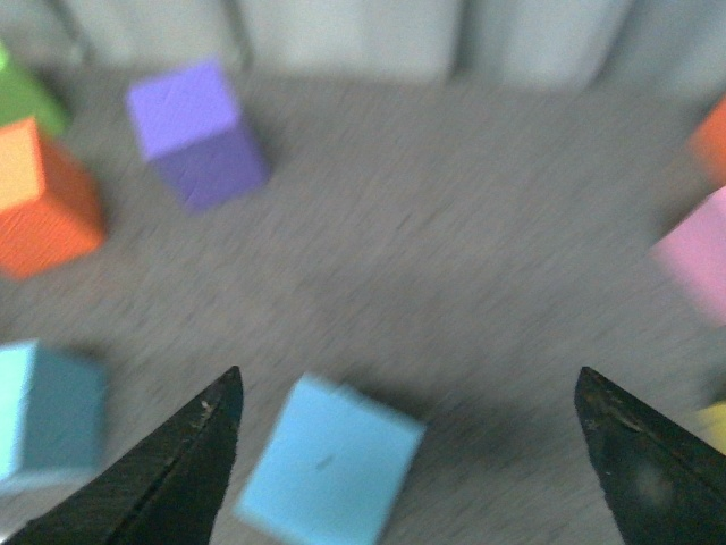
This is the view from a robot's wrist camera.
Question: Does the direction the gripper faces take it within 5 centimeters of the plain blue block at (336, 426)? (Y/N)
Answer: N

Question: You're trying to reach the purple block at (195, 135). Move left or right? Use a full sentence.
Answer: To line up with the purple block at (195, 135), the gripper must shift left.

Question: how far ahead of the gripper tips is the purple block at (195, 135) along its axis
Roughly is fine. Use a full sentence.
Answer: Along where the gripper points, the separation between its tips and the purple block at (195, 135) is 21 centimeters.

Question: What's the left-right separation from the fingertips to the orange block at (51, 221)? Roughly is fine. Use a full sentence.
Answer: Centering the tool tip on the orange block at (51, 221) calls for a sideways translation of 21 centimeters to the left.

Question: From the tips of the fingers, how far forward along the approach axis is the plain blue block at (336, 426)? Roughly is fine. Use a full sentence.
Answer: Along the gripper's pointing direction, the plain blue block at (336, 426) lies ahead of the fingertips by 7 centimeters.

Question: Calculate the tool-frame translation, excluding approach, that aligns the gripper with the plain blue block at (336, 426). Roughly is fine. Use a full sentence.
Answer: The in-plane displacement from the gripper axis to the plain blue block at (336, 426) amounts to 2 centimeters to the left and 9 centimeters down.

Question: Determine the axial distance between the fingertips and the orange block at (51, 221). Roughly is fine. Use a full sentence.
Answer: For the fingertips to be even with the orange block at (51, 221), the arm must advance 20 centimeters.

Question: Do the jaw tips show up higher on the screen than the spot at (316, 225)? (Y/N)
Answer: N.

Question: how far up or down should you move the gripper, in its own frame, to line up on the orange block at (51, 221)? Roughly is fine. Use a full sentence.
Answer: The TCP, moving up or down in the gripper's own frame to center on the orange block at (51, 221), needs to go 5 centimeters down.

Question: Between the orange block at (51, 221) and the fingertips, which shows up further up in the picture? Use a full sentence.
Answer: In the picture, the orange block at (51, 221) appears further up.

